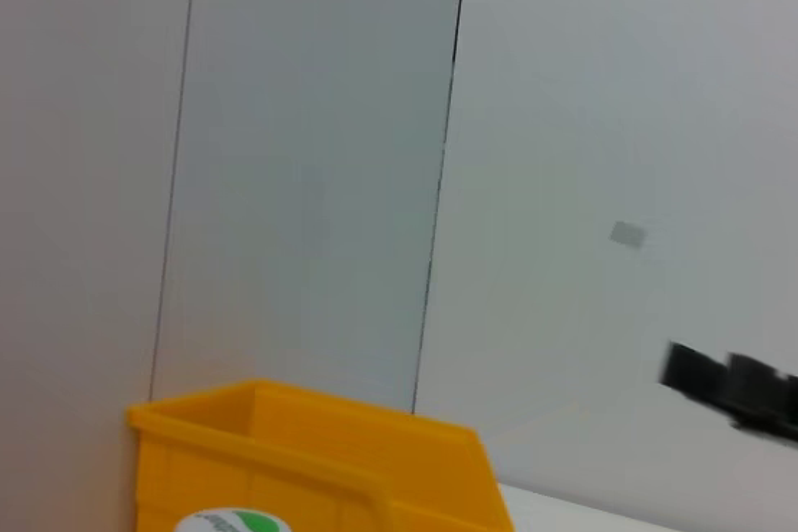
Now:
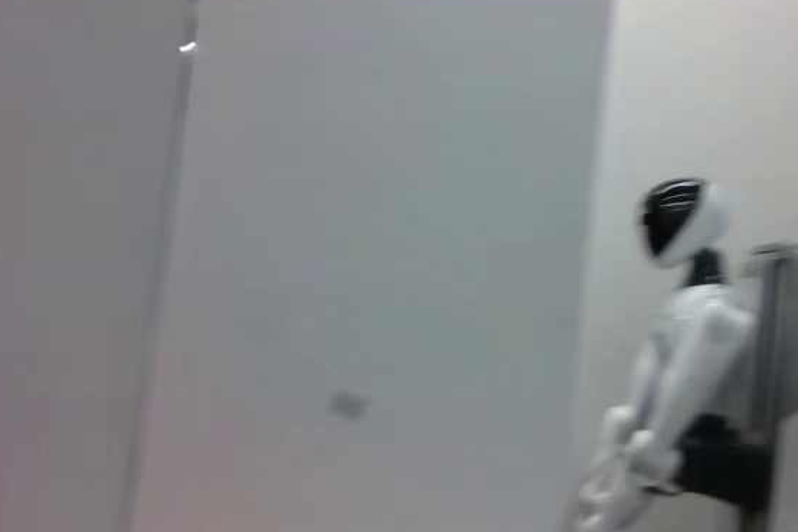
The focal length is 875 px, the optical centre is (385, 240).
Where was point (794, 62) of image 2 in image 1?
out of view
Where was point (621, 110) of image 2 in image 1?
out of view
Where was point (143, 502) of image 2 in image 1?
[432, 320]
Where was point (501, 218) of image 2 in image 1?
[795, 43]
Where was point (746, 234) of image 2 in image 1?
out of view
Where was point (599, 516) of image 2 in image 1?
out of view
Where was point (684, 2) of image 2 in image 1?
out of view
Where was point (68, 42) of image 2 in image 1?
out of view
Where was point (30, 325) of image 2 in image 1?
[344, 134]
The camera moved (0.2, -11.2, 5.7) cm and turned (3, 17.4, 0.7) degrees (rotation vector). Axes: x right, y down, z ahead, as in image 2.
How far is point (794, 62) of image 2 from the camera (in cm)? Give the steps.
In image 1: out of view, so can't triangulate
Depth by eye ~ 257.8 cm
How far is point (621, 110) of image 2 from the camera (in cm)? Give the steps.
In image 1: out of view, so can't triangulate
Depth by eye ~ 260.6 cm
